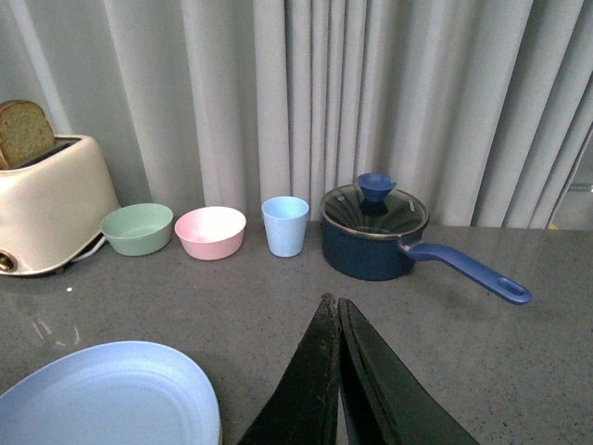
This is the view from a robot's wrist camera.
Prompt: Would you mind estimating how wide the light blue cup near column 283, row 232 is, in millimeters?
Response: 64 millimeters

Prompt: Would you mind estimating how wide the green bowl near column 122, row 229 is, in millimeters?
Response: 116 millimeters

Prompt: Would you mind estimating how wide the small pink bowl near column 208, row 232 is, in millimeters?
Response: 113 millimeters

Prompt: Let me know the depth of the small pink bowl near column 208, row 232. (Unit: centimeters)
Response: 65.9 centimeters

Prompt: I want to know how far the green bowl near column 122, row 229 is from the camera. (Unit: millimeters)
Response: 653 millimeters

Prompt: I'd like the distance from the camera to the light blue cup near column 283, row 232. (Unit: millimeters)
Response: 574 millimeters

